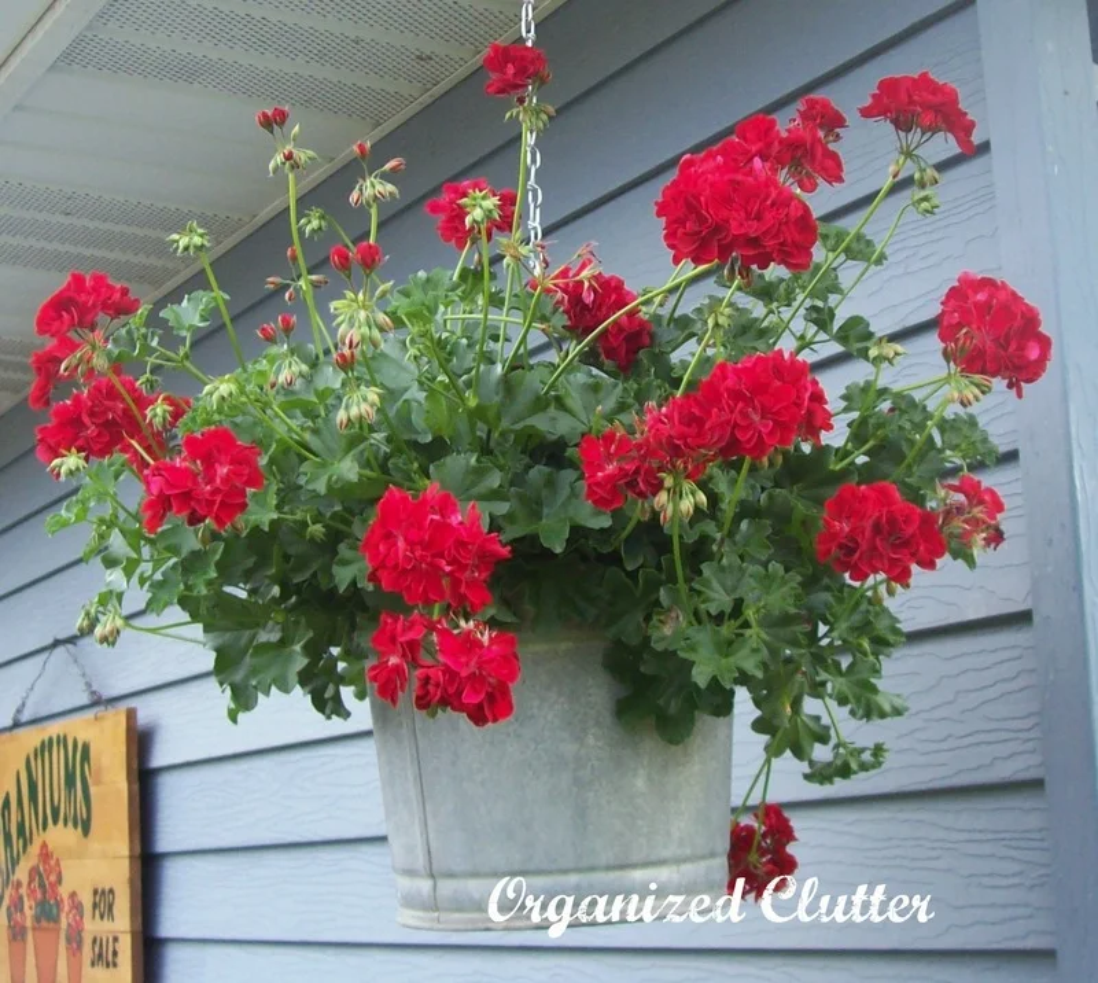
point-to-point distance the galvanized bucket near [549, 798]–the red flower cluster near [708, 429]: 0.32 meters
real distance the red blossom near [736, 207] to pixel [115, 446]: 0.56 meters
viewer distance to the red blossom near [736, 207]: 1.58 meters
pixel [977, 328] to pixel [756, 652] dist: 0.30 meters
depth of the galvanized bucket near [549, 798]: 1.69 meters
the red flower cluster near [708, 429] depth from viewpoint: 1.56 meters
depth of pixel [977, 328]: 1.69 meters
